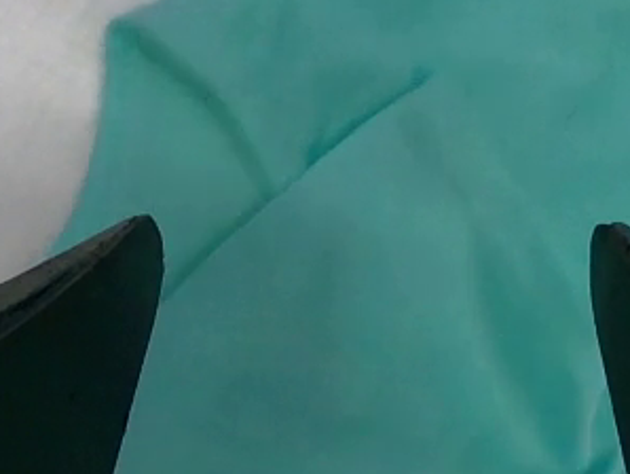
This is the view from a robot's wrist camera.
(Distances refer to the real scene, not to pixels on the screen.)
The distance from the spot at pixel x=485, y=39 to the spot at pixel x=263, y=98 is 0.081 m.
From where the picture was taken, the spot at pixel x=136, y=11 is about 0.257 m away.
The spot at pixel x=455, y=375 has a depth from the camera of 0.293 m.
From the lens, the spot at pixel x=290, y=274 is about 0.277 m away.
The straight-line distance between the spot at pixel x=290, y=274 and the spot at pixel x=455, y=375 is 0.069 m.
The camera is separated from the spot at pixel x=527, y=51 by 0.289 m.
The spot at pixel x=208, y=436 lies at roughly 0.277 m from the camera.
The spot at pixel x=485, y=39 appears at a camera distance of 0.284 m.
